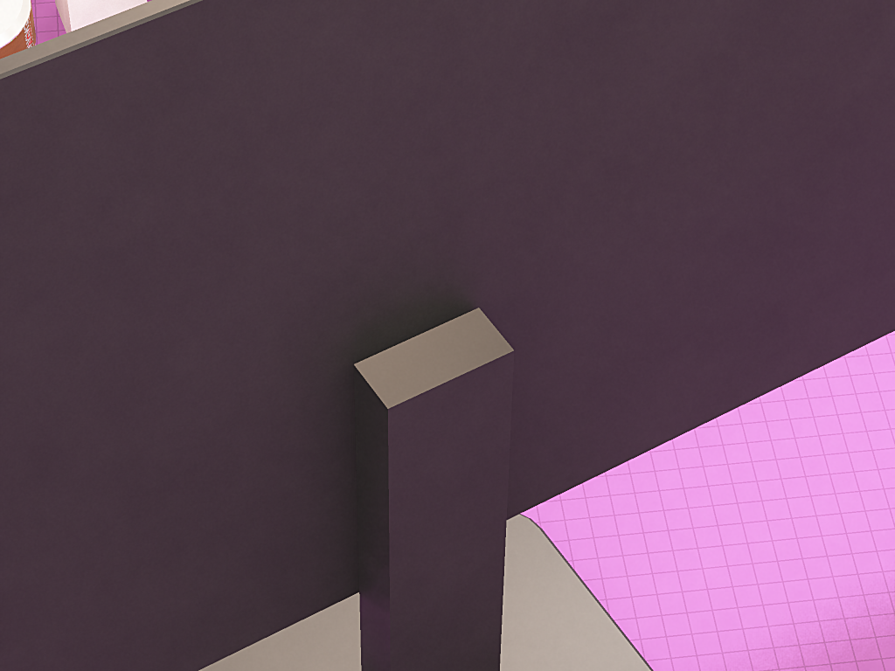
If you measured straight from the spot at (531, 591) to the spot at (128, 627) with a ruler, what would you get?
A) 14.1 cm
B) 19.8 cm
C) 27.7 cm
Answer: C
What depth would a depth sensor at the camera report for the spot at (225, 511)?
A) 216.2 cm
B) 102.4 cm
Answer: B
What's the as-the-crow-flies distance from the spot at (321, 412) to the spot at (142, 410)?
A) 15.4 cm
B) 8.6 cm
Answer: B
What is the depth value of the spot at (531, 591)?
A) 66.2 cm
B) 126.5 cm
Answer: B
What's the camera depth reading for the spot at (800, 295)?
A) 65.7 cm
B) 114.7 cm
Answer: B
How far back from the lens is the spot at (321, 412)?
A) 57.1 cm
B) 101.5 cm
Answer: B
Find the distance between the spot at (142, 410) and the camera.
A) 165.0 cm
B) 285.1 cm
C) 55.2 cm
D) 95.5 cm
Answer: D
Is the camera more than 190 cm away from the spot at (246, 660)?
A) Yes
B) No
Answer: B
